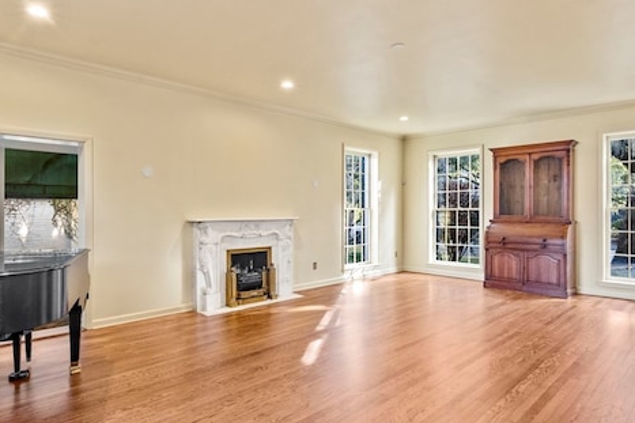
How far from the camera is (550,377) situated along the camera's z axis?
3.14 m

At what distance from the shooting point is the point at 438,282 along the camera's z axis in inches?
282

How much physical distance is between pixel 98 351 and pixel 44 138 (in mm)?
2133

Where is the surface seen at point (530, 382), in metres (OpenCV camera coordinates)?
(1.53, 1.24, 3.04)

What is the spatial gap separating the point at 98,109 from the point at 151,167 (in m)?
0.82

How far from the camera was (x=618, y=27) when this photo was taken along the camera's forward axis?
3.44 meters

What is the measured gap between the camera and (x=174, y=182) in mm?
4891

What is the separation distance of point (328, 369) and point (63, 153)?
135 inches

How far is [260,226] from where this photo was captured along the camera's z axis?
5.67 meters

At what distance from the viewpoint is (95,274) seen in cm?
422

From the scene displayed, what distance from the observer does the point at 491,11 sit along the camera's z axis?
10.3ft

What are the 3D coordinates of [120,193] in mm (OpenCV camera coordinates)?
(-2172, -195, 4398)

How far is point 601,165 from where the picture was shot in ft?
19.9

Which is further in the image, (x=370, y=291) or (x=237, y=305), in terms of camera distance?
(x=370, y=291)

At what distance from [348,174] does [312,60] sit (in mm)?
3492

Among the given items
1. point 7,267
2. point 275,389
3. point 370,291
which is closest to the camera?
point 7,267

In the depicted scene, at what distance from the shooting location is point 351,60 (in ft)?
13.6

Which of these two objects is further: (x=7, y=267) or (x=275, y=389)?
(x=275, y=389)

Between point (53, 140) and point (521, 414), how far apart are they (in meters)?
4.58

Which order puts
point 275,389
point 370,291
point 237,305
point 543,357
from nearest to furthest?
point 275,389
point 543,357
point 237,305
point 370,291

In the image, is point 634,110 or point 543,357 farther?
point 634,110

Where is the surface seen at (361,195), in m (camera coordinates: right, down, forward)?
(0.80, -0.31, 7.70)

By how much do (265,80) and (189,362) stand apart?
315cm
